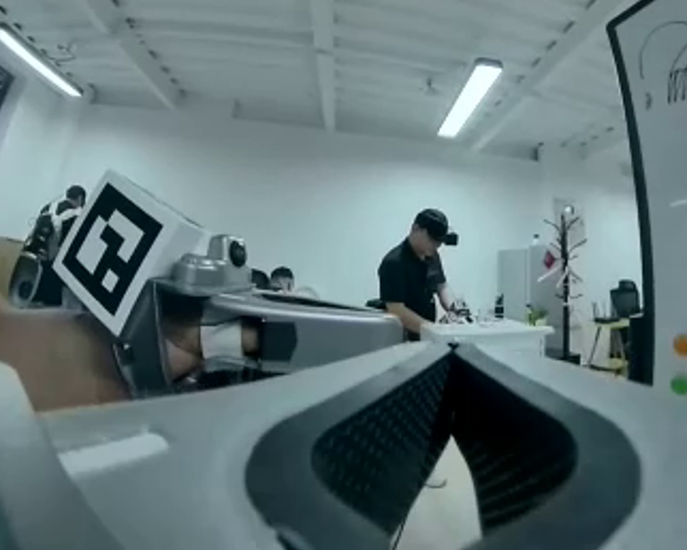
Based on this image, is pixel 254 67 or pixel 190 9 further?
pixel 254 67

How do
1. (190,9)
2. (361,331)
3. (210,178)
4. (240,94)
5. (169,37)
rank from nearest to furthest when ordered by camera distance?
(361,331), (190,9), (169,37), (240,94), (210,178)

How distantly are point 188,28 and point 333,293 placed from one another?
2.757m

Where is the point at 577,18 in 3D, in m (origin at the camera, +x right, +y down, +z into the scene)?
(1.444, -1.650, 1.268)

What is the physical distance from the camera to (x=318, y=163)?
3.524 m

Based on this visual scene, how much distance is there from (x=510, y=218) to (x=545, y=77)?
5.956 ft

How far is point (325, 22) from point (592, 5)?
1803 mm

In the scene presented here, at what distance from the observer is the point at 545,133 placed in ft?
9.606

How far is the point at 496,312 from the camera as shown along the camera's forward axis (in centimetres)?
286.5

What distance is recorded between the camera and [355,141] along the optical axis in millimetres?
3494

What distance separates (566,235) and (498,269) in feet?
3.649

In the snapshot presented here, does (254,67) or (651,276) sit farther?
(254,67)

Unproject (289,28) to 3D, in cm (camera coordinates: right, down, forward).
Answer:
(-54.4, -180.3, 208.0)

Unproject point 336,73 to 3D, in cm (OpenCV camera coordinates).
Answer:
(-16.4, -176.7, 258.9)

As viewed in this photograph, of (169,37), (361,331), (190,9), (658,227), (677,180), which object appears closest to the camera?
(361,331)

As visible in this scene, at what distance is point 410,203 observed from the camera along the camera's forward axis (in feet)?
11.251

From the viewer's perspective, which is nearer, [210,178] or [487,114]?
[487,114]

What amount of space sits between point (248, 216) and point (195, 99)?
159.4 centimetres

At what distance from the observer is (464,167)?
133.37 inches

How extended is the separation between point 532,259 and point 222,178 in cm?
336.3

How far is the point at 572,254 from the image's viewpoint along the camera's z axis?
2.544 m

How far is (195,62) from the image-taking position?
273.8cm

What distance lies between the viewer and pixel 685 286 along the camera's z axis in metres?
0.293
